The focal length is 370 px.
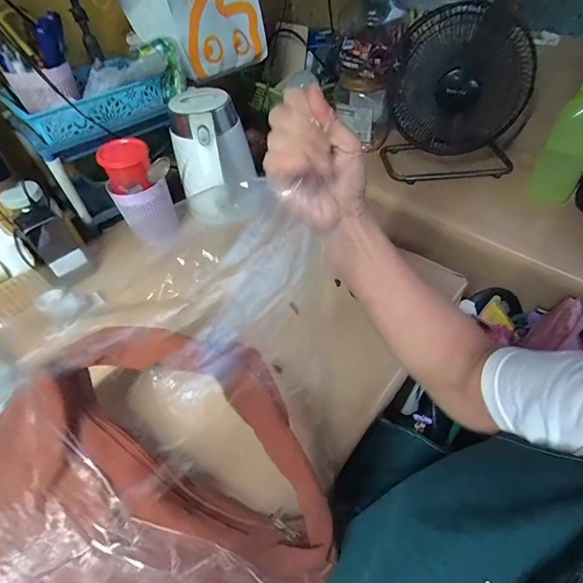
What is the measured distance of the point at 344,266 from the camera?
35.7 centimetres

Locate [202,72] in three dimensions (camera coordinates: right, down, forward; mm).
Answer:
(-178, -447, 741)

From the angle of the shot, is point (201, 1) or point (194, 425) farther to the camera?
point (201, 1)

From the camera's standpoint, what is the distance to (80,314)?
611 mm

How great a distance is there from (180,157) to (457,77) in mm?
569

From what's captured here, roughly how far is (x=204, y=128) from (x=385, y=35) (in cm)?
50.3

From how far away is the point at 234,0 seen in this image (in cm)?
74.3

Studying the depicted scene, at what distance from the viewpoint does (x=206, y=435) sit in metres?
0.468

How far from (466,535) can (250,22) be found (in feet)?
2.978

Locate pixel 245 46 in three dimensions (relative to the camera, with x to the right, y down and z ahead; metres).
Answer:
(-0.096, -0.519, 0.762)

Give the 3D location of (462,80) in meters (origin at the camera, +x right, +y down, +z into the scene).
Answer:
(0.354, -0.437, 0.718)

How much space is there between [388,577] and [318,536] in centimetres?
7.3

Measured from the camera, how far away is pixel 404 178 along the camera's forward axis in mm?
820

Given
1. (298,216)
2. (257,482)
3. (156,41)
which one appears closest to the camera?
(298,216)

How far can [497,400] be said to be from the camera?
1.060 feet

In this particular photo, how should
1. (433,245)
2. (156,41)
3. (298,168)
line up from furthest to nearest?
(433,245) > (156,41) > (298,168)

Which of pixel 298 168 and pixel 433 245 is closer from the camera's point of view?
pixel 298 168

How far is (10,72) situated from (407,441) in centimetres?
83.3

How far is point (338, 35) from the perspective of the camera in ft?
2.695

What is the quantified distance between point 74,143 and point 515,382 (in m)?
0.738

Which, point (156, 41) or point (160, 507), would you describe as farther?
point (156, 41)

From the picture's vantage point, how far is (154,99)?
0.704m

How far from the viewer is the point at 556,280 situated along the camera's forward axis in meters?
0.653
